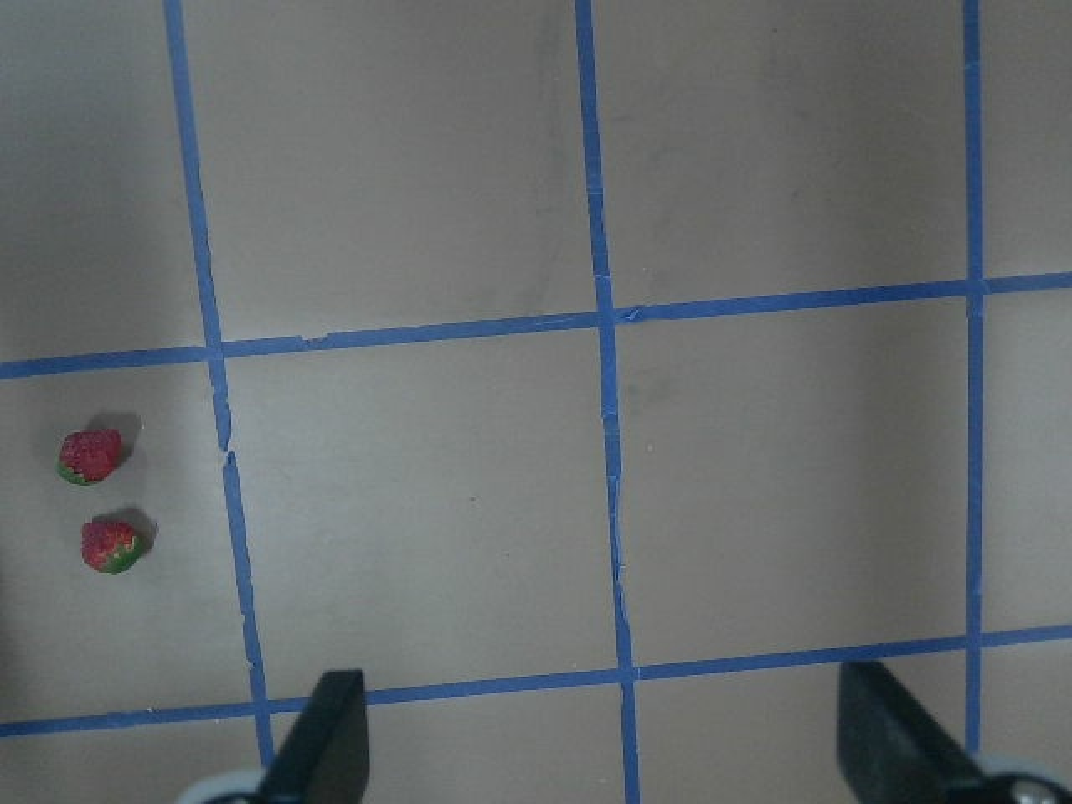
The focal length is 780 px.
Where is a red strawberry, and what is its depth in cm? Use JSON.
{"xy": [87, 461], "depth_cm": 46.1}
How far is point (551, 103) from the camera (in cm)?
46.9
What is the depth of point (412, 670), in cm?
51.3
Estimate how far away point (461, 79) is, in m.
0.465
